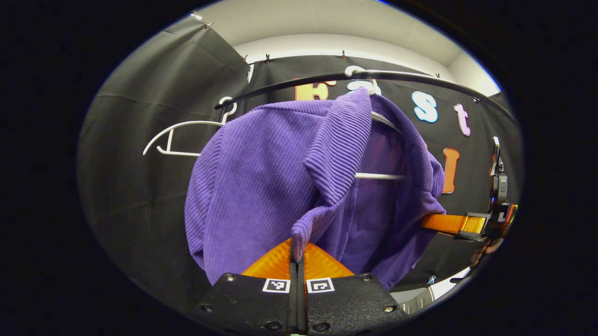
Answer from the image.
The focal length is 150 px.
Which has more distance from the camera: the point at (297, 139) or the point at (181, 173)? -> The point at (181, 173).
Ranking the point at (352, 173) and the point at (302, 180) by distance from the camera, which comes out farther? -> The point at (302, 180).
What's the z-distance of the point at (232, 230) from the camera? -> 5.4 inches.
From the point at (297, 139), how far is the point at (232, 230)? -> 5.1 inches.
